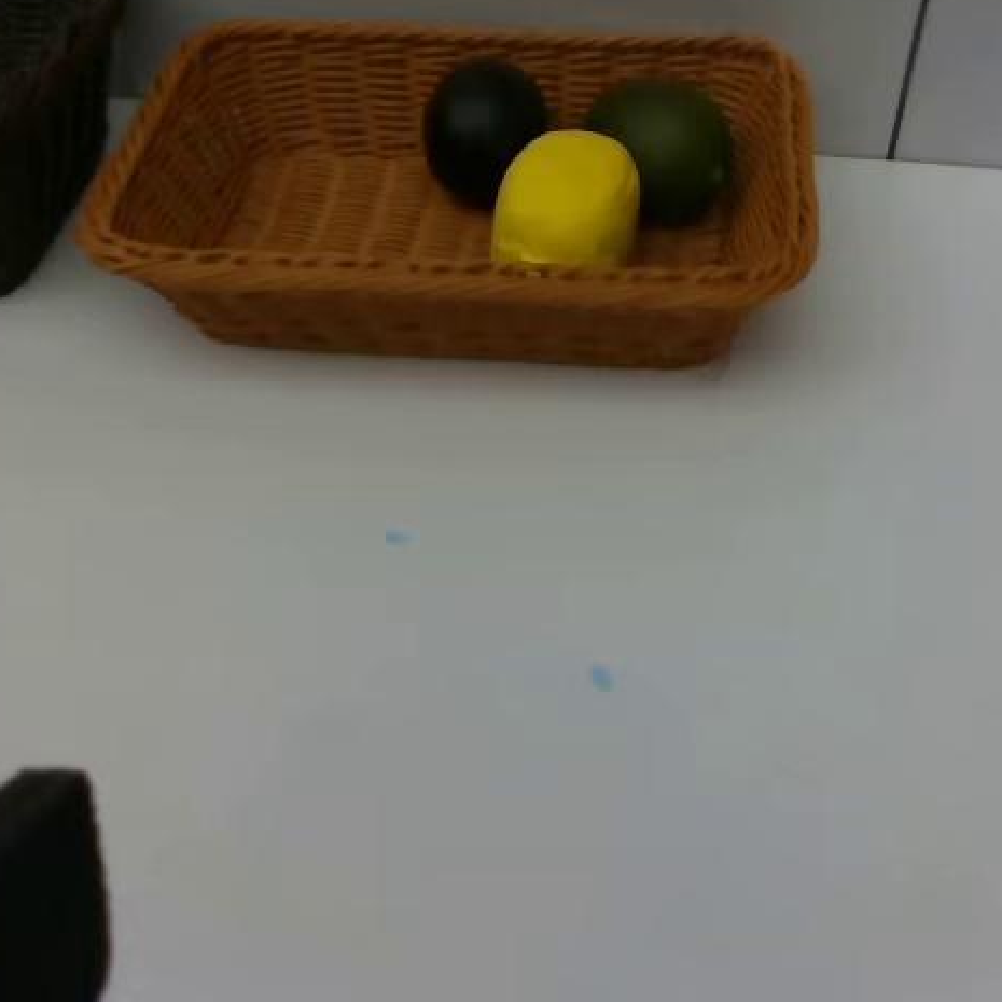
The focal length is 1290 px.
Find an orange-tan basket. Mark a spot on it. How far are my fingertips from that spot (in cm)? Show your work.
Where the fingertips would meet: at (609, 827), depth ≈ 12.0 cm
Orange-tan basket: at (451, 317), depth ≈ 51.7 cm
Ahead = object depth − fingertip depth = 51.7 − 12.0 = 39.7 cm
Right of the fingertips ≈ -4.7 cm
Down from the fingertips ≈ -10.1 cm
Straight-line distance = √(ahead² + right² + down²) = √(39.7² + (-4.7)² + (-10.1)²) = 41.2 cm
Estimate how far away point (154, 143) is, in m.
0.567
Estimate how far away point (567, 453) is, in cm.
51.7
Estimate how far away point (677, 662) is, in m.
0.447
